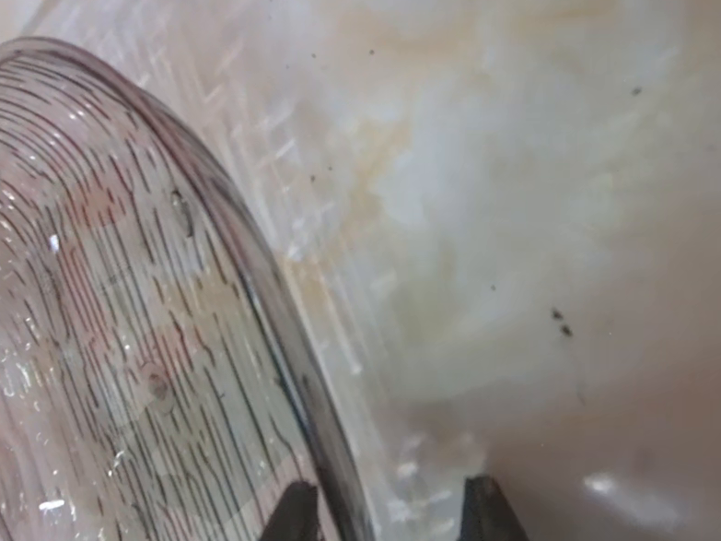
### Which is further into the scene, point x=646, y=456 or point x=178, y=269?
Point x=178, y=269.

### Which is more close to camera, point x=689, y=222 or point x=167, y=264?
Point x=689, y=222.

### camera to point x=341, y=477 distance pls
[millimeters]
Around 125mm.

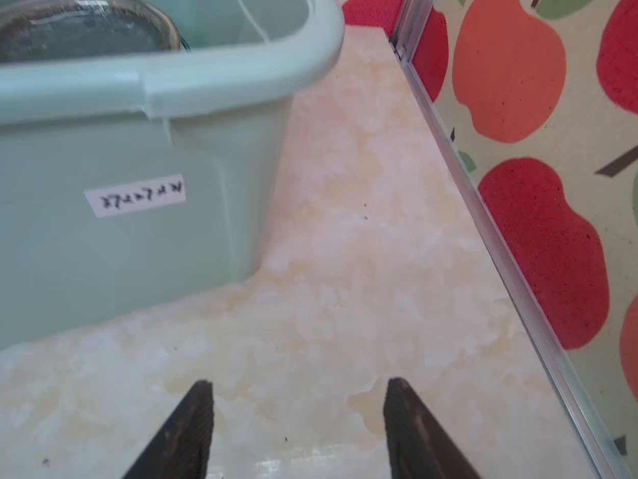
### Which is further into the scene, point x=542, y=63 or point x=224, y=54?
Point x=542, y=63.

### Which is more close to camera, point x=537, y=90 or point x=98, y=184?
Point x=98, y=184.

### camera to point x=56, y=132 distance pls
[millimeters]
Around 100mm.

